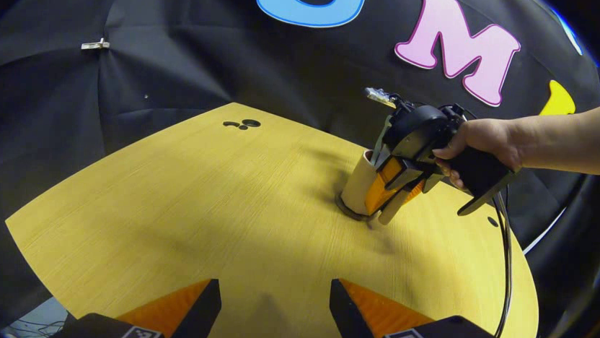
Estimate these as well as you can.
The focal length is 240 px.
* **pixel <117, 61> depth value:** 18.4 in
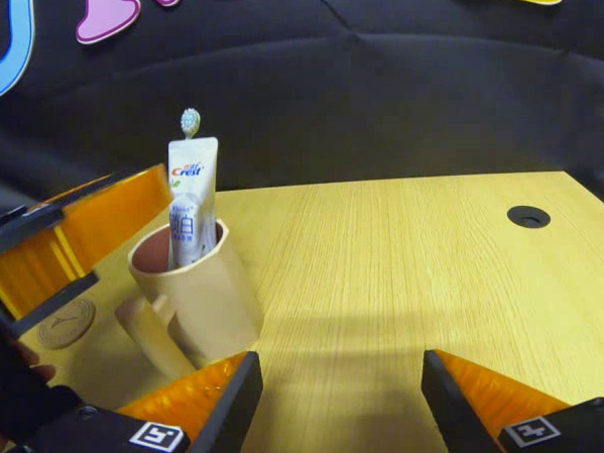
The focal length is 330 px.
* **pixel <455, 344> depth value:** 7.7 in
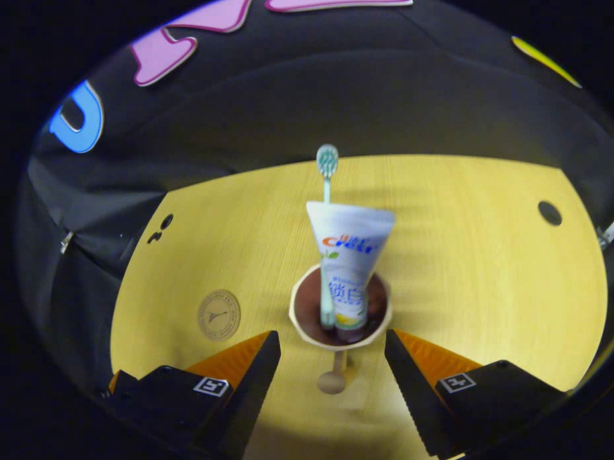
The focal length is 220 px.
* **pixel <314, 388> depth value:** 7.1 in
